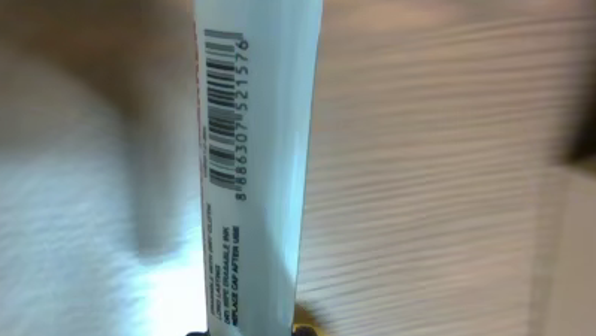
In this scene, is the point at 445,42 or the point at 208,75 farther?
the point at 445,42

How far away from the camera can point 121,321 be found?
0.491ft

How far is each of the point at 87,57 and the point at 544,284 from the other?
21.0 cm

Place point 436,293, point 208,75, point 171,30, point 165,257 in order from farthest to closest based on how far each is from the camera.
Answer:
1. point 436,293
2. point 165,257
3. point 171,30
4. point 208,75

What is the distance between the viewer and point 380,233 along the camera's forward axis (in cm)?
18.1

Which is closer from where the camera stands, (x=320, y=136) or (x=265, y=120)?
(x=265, y=120)

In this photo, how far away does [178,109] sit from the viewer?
0.438 ft

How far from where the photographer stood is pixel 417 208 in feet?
0.602

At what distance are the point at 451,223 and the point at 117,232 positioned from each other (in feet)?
0.409

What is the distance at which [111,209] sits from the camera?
0.444ft

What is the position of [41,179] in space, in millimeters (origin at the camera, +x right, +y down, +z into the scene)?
(-70, 3, 124)

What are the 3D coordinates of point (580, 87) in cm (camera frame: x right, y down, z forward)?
(10.4, -3.0, 19.5)

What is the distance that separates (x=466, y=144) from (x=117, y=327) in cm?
13.6

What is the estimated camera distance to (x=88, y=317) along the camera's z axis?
0.144 metres

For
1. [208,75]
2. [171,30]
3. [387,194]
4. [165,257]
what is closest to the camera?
[208,75]

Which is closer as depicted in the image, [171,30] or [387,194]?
[171,30]

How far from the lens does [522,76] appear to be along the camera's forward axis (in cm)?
18.1

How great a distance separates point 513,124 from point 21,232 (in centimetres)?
17.0

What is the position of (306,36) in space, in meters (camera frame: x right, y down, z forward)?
(0.001, -0.017, 0.063)

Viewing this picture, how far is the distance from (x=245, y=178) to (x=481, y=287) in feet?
0.581

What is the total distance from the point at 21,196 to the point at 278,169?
92 millimetres

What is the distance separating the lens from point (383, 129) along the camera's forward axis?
6.49 inches

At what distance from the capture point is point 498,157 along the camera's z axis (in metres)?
0.191
